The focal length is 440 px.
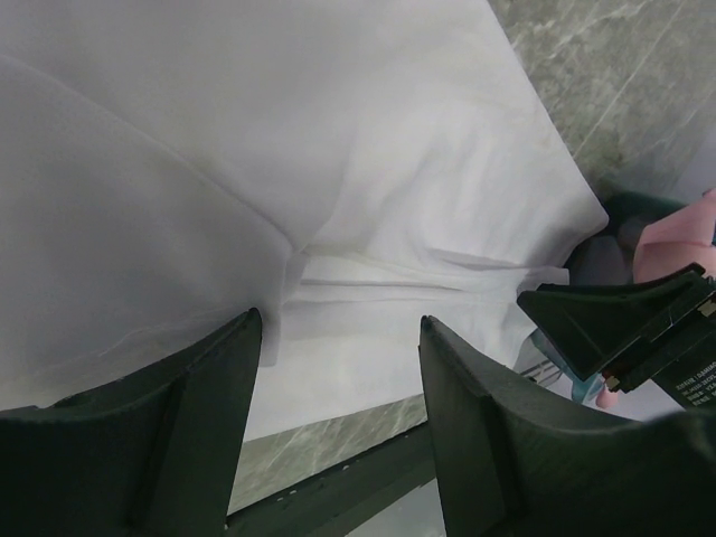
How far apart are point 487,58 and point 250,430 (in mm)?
213

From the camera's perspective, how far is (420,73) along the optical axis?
17.9 cm

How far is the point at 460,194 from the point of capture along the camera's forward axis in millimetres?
244

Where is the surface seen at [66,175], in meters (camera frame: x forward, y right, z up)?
(0.113, -0.076, 0.025)

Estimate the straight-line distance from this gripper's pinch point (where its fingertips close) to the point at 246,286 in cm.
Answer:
4.5

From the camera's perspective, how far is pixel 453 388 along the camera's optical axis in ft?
0.33

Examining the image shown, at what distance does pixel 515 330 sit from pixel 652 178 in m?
0.29

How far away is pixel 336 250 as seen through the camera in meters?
0.20

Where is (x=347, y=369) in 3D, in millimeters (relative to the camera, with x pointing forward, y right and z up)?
(263, -5, -59)

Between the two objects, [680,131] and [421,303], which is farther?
[680,131]

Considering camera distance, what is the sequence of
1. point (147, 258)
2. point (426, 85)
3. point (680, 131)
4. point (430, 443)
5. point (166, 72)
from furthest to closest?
point (680, 131) → point (430, 443) → point (426, 85) → point (147, 258) → point (166, 72)

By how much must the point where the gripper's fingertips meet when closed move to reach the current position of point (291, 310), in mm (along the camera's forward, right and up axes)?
(52, -24, 0)

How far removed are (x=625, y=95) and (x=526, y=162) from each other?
0.14m

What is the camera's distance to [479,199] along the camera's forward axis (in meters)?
0.26

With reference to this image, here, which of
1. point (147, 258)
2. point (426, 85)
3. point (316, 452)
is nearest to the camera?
point (147, 258)

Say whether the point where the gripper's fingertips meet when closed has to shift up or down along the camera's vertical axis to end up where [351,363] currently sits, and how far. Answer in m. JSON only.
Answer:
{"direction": "down", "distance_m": 0.037}

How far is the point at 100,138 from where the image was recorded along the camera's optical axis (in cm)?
11.4

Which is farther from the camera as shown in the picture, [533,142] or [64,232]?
[533,142]

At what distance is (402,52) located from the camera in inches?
6.56

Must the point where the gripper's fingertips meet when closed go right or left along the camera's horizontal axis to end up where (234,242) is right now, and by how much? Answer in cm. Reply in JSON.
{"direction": "left", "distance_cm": 3.8}

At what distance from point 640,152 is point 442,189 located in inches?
12.85

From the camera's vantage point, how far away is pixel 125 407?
0.07m

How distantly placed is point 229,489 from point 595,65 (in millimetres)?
312

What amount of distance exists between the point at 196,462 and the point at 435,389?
6.4 centimetres

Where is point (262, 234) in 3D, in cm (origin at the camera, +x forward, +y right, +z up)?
(16.5, -3.5, 1.4)

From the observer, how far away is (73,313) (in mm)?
133

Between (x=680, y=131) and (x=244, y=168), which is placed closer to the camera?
(x=244, y=168)
